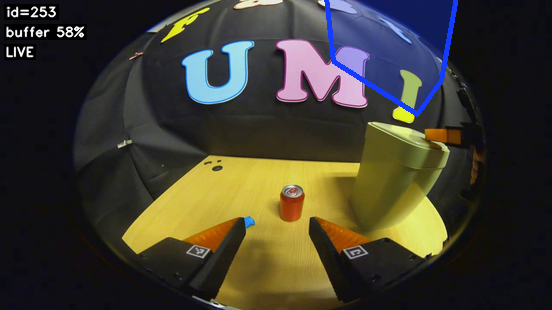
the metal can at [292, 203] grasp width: 56 millimetres.
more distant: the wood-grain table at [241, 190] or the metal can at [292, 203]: The wood-grain table.
